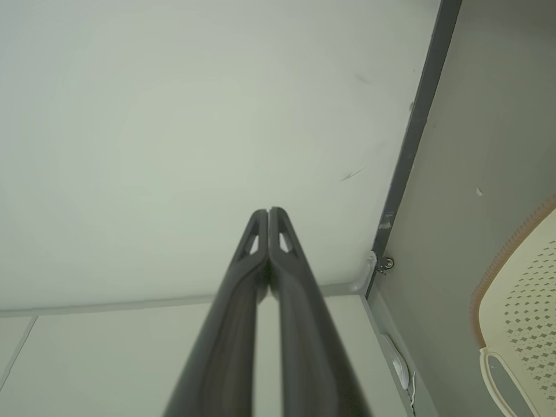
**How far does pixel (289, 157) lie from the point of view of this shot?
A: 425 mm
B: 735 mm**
B

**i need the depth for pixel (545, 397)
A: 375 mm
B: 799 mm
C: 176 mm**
A

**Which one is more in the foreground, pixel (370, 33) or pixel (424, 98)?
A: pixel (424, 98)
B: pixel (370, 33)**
B

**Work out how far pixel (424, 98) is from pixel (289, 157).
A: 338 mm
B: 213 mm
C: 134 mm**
A

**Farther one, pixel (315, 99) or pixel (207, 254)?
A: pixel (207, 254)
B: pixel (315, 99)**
A

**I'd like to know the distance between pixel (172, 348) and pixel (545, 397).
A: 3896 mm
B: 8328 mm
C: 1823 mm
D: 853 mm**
D

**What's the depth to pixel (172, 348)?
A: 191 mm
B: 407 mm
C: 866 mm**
C

